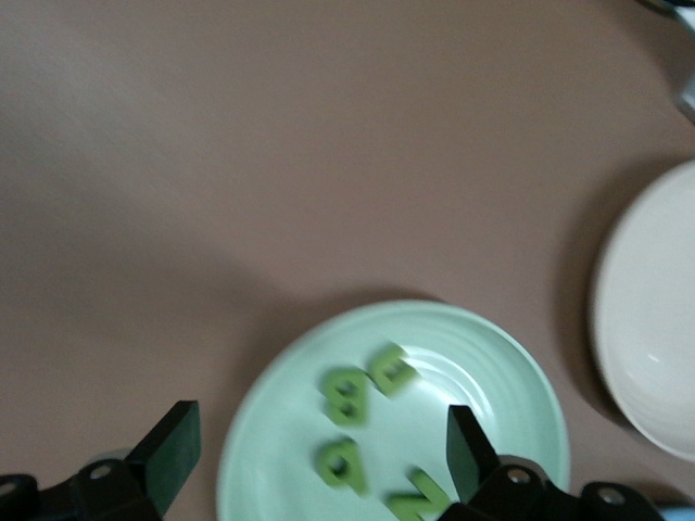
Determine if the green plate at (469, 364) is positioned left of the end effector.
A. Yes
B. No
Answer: B. No
